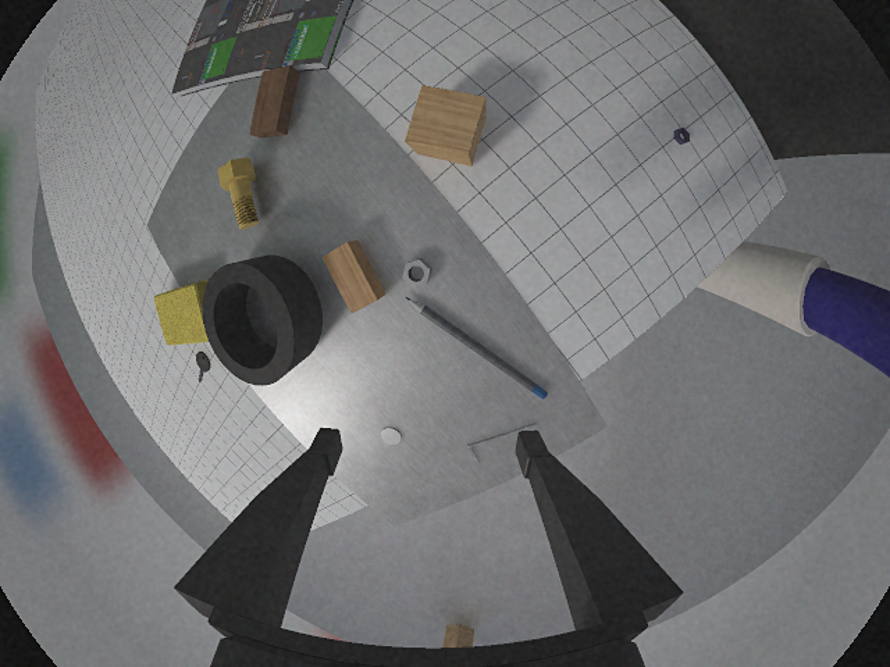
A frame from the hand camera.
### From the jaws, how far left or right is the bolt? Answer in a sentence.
To be in line with the bolt, the fingertips should slide 16.4 centimeters to the left.

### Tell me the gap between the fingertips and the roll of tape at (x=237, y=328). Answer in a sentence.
The Euclidean distance from the gripper fingertips to the roll of tape is 23.7 centimeters.

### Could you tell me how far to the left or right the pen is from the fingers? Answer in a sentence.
To be in line with the pen, the fingertips should slide 3.8 centimeters to the right.

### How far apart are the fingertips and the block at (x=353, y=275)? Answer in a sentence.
The Euclidean distance from the gripper fingertips to the block at (x=353, y=275) is 14.5 centimeters.

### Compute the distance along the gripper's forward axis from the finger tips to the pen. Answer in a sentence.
Counting only the direction the gripper points, the pen is ahead of the jaw tips by 11.8 centimeters.

